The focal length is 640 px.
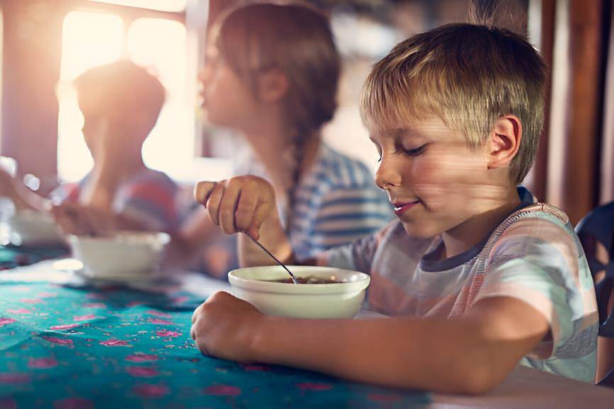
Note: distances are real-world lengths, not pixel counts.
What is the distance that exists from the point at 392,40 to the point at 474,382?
2.36 metres

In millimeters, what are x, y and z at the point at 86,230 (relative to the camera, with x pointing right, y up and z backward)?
(-438, -51, -1260)

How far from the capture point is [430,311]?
2.64ft

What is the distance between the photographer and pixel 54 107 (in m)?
2.26

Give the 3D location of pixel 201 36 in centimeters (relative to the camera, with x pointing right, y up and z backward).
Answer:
(-54, 86, -326)

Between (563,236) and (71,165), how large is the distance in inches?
79.6

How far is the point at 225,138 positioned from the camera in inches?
137

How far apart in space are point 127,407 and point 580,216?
5.20 feet

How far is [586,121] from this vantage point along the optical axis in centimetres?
174

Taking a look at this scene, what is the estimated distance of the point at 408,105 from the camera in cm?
72

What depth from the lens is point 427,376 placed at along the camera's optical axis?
0.48m

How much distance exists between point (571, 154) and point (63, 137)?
5.60ft

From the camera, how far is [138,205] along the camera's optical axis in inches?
69.2

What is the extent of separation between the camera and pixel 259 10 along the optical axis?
160cm

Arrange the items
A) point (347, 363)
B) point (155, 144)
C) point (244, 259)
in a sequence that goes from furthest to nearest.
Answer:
point (155, 144)
point (244, 259)
point (347, 363)

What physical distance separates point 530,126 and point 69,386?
1.85 ft

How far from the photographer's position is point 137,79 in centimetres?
185

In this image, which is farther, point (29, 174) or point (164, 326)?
point (29, 174)

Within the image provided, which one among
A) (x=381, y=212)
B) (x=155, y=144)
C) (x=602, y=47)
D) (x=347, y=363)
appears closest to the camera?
(x=347, y=363)

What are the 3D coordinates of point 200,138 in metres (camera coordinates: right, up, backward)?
(-0.59, 0.36, -3.49)

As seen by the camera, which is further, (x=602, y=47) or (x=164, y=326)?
(x=602, y=47)

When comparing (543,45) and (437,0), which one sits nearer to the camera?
(543,45)

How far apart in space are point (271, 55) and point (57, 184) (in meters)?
0.98
